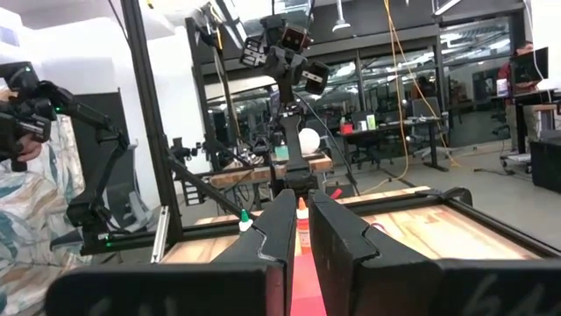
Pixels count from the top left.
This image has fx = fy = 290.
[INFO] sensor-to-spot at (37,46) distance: 318 cm.
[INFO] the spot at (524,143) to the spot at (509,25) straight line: 223 cm.
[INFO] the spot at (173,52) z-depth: 368 cm.
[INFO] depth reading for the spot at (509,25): 467 cm.
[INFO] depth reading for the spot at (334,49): 488 cm.
